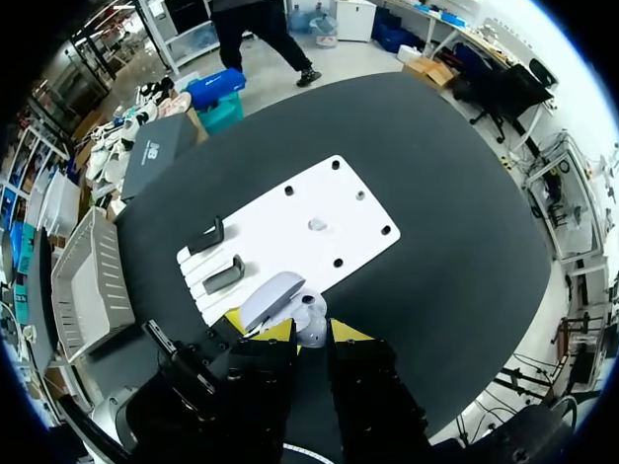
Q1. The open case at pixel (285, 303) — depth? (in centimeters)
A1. 10.9 centimeters

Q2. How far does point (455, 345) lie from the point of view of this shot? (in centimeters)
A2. 23.2 centimeters

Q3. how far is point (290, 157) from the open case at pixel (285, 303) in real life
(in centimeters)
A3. 26.5 centimeters

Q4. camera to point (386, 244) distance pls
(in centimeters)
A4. 27.0 centimeters

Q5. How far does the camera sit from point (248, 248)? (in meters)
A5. 0.274 meters

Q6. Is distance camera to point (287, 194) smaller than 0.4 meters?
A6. Yep

